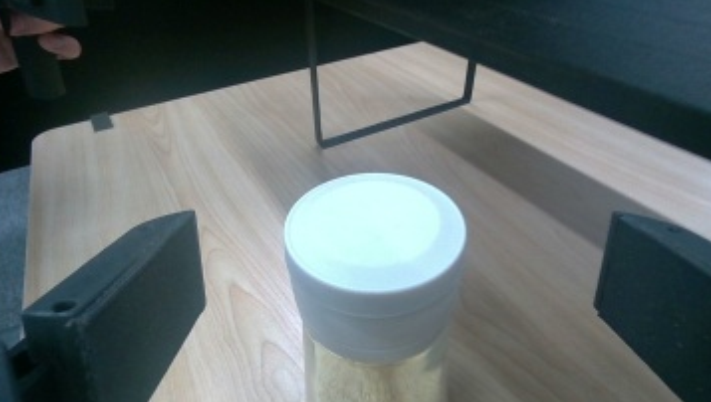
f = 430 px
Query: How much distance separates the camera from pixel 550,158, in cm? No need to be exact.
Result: Pixel 550,158 sits about 46 centimeters away.
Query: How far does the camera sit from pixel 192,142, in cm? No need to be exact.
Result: Close to 52 centimeters.
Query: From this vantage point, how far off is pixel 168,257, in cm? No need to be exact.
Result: Close to 8 centimeters.
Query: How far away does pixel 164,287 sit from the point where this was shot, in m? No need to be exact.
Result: I'd say 0.08 meters.
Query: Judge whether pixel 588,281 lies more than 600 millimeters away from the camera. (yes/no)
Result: No
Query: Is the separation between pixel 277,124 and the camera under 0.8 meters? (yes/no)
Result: Yes
